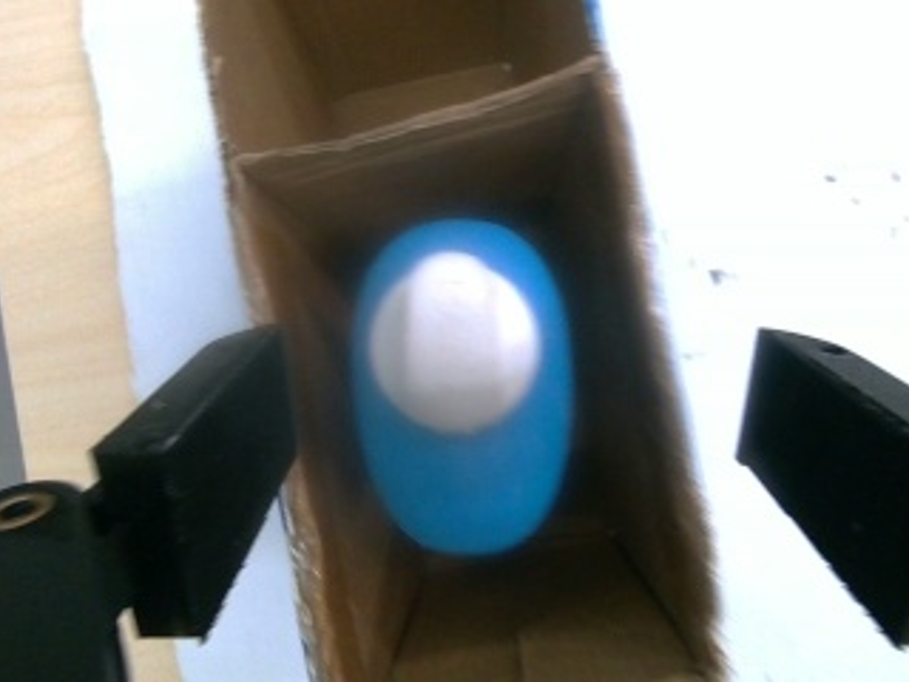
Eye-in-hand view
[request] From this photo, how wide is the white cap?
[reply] around 0.03 metres
